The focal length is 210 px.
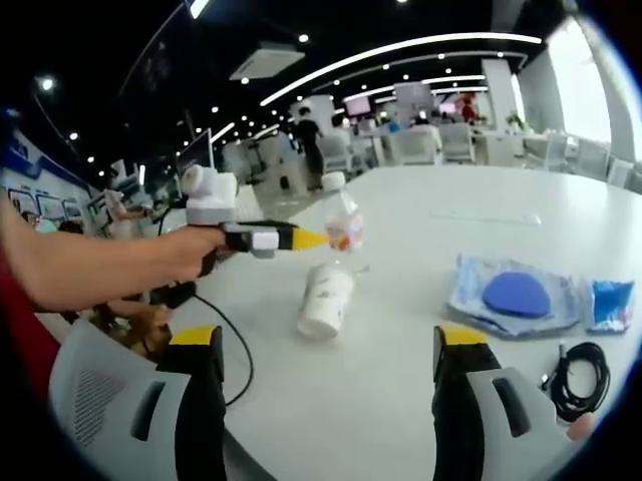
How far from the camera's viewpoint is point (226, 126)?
4.208 m

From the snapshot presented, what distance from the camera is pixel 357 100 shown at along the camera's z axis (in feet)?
9.684

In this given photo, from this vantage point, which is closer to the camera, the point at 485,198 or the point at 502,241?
the point at 502,241

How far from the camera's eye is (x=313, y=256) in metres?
0.466

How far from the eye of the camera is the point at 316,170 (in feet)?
11.977

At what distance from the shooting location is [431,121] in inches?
107.45

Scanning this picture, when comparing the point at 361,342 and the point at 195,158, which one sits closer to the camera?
the point at 361,342

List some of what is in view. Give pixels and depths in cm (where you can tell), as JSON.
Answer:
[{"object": "small blue pack", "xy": [607, 300]}, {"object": "bottle", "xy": [343, 221], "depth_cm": 30.4}, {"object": "coiled black cable", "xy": [573, 369]}, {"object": "paper cup", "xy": [325, 299], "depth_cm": 25.1}]

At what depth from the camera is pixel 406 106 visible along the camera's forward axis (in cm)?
264.1

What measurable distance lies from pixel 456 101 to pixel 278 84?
14.364ft

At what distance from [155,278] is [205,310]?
20.1 centimetres

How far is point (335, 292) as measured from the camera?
0.261 metres

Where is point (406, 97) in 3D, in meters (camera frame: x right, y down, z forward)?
(1.215, -2.081, 2.536)

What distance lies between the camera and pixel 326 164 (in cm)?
301.6

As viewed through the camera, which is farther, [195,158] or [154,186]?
[154,186]

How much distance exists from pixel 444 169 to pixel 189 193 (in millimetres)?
975

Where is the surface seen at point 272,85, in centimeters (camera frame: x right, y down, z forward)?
(-116.5, -330.3, 371.4)

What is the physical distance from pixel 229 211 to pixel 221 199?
1.8 centimetres
